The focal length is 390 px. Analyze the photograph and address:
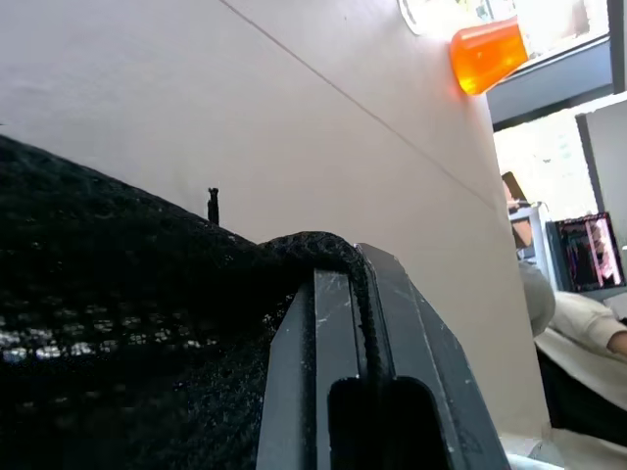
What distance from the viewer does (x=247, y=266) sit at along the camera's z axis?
82 mm

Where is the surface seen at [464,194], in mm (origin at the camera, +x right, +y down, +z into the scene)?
(185, -48, 483)

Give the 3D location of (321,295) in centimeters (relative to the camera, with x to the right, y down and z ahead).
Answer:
(0.1, 1.1, 6.6)

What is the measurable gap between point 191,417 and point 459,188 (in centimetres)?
45.3

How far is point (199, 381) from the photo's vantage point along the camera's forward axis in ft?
0.28

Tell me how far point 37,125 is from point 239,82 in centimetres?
10.6

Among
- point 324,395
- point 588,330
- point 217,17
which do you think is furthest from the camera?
point 588,330

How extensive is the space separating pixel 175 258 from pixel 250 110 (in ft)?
0.46

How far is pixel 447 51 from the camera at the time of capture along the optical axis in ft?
1.91

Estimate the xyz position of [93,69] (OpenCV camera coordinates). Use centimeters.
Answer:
(-8.0, -5.8, 13.6)

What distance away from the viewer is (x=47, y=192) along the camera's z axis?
71mm

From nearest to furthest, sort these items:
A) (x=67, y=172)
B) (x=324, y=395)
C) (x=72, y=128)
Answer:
(x=324, y=395) < (x=67, y=172) < (x=72, y=128)

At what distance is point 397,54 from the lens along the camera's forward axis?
40.8cm

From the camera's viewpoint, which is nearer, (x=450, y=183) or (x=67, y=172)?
(x=67, y=172)

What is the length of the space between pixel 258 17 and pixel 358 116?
10.9cm

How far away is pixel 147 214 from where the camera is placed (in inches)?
3.10

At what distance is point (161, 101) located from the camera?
159mm

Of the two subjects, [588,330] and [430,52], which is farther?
[588,330]

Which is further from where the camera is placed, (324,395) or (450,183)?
(450,183)

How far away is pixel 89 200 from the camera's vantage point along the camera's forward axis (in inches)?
2.93

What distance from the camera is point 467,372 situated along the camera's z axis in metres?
0.06

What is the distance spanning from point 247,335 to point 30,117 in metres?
0.10
